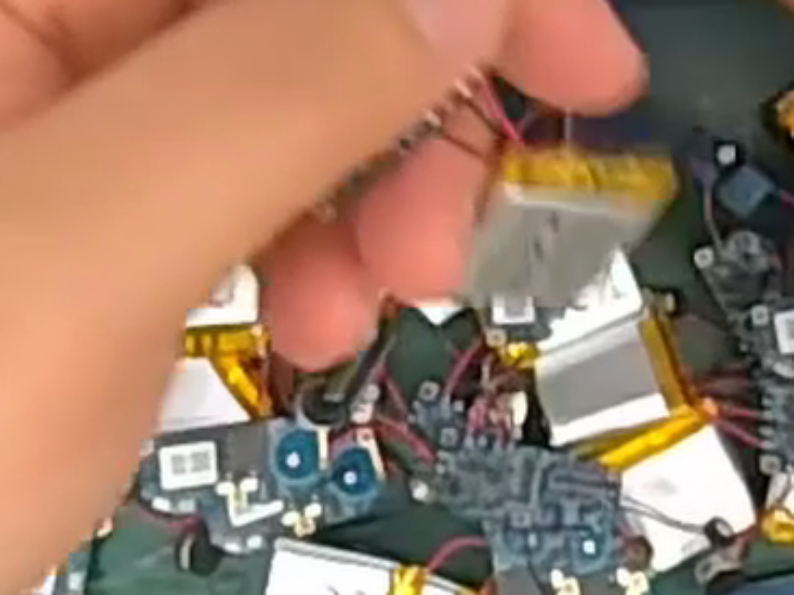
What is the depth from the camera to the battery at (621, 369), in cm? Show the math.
Opposite edges: (542, 414), (676, 355)
Real size parallel to the image plane ≈ 2.2 cm
Size in the image = √((676 − 542)² + (414 − 355)²) = 146 px
Focal length ≈ 1620 px
Depth = focal length × real size / size in the image = 1620 × 2.2 / 146 = 24.4 cm
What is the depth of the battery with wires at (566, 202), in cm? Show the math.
Opposite edges: (517, 92), (479, 308)
Real size parallel to the image plane ≈ 2.4 cm
Size in the image = √((517 − 479)² + (308 − 92)²) = 219 px
Depth = focal length × real size / size in the image = 1620 × 2.4 / 219 = 17.8 cm
